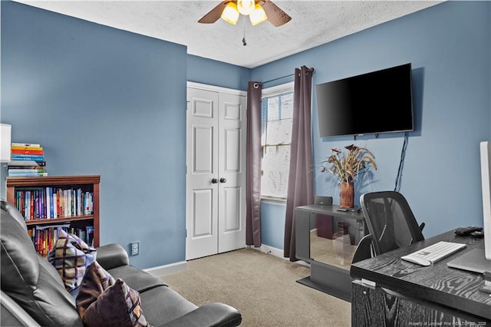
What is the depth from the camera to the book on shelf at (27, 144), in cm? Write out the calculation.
Edge pixels: (11, 144), (40, 146)
True size parallel to the image plane: about 24.5 cm
Apparent size = sqrt((40 - 11)^2 + (146 - 144)^2) = 29 px
Focal length: about 320 px
Distance = focal length * true size / apparent size = 320 * 24.5 / 29 = 270.3 cm
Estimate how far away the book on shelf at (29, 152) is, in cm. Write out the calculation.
Edge pixels: (11, 151), (43, 152)
True size parallel to the image plane: about 26.7 cm
Apparent size = sqrt((43 - 11)^2 + (152 - 151)^2) = 32 px
Distance = focal length * true size / apparent size = 320 * 26.7 / 32 = 267.0 cm
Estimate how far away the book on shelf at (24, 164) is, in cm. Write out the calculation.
Edge pixels: (7, 163), (45, 164)
True size parallel to the image plane: about 31.3 cm
Apparent size = sqrt((45 - 7)^2 + (164 - 163)^2) = 38 px
Distance = focal length * true size / apparent size = 320 * 31.3 / 38 = 263.6 cm
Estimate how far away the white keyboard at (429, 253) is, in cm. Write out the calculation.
Edge pixels: (401, 258), (466, 244)
True size parallel to the image plane: about 30.0 cm
Apparent size = sqrt((466 - 401)^2 + (258 - 244)^2) = 66 px
Distance = focal length * true size / apparent size = 320 * 30.0 / 66 = 145.5 cm
